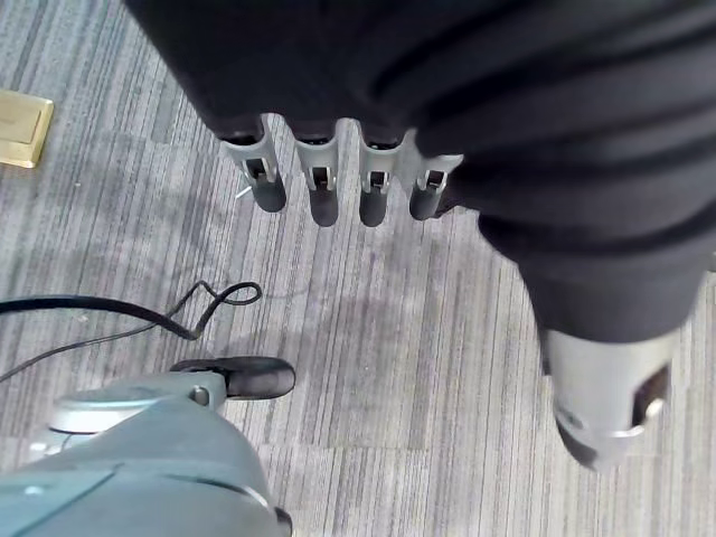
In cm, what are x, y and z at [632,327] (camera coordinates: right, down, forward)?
(4.6, 0.7, 6.1)

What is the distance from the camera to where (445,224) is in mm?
671

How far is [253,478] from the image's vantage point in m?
0.182

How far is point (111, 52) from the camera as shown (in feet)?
1.907

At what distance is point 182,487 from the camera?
0.482 ft

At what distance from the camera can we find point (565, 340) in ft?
0.270

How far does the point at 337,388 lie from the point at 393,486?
8.10 inches

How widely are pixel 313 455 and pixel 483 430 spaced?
323 mm

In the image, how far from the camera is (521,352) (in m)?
0.694

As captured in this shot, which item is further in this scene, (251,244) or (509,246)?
(251,244)

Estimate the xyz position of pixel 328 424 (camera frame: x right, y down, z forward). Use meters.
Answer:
(-0.071, 0.239, 0.611)

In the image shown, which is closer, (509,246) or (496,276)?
(509,246)

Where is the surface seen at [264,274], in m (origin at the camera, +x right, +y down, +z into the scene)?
(-0.182, -0.026, 0.604)

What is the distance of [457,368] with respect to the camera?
26.03 inches

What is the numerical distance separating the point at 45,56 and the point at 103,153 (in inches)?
7.50

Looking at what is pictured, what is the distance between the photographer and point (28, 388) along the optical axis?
0.534 m

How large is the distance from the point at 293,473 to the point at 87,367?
377mm

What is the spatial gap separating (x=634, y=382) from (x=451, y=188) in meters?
0.069

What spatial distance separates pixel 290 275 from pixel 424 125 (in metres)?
0.569

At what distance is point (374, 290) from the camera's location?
638mm

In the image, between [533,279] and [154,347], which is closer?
[533,279]
